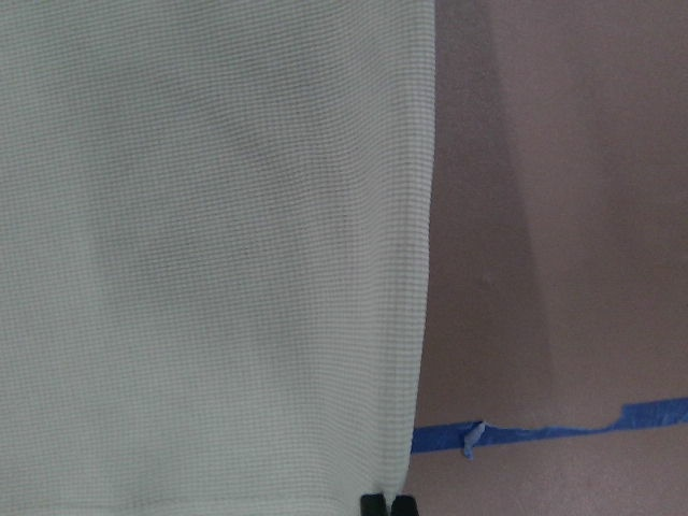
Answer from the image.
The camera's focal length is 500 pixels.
| the surface at x=287, y=383 camera range | 8 in |
| lens-to-surface at x=275, y=264 distance | 8 in |
| depth reading for the surface at x=627, y=177 | 7 in |
| the surface at x=519, y=407 camera range | 8 in |
